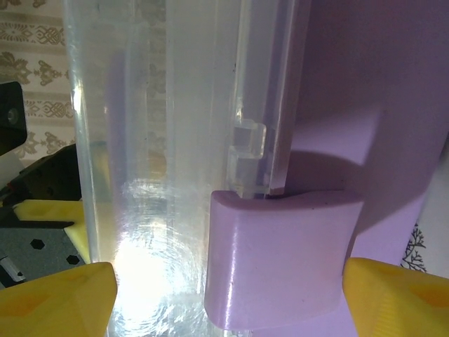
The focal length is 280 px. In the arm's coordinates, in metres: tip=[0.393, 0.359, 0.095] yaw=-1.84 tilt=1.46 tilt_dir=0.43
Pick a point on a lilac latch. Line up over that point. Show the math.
Lilac latch: pixel (280, 260)
Going straight down, the gripper lands at: (230, 272)
Error right in the image ≈ 0.013 m
Error up in the image ≈ 0.003 m
Image right, in the arm's axes = (cos(yaw), sin(yaw)) = (cos(-1.84), sin(-1.84)) = (-0.266, -0.964)
Image up, in the arm's axes = (-sin(yaw), cos(yaw)) = (0.964, -0.266)
Move = error right × image right + error up × image up = 0.013 × (-0.266, -0.964) + 0.003 × (0.964, -0.266) = (-0.001, -0.013) m
Goal = tip + move = (0.393, 0.359) + (-0.001, -0.013) = (0.392, 0.346) m
Distance to move = √((-0.001)² + (-0.013)²) = 0.013 m
Lined up to begin with (within 0.02 m)? 0.013 < 0.02, so yes
